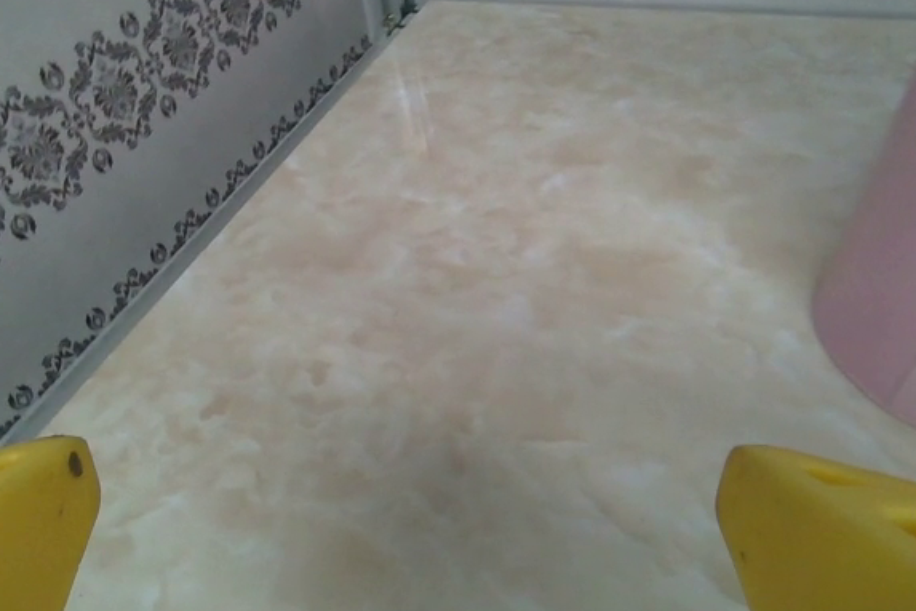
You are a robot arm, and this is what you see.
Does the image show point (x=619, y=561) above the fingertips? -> No.
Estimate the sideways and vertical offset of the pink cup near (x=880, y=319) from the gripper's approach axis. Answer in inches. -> Go 6.5 inches right and 1.9 inches down.
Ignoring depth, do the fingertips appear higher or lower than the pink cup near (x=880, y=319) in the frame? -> In the frame, the fingertips appear lower than the pink cup near (x=880, y=319).
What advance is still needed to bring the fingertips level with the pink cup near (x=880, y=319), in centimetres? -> About 11.6 centimetres along the axis.
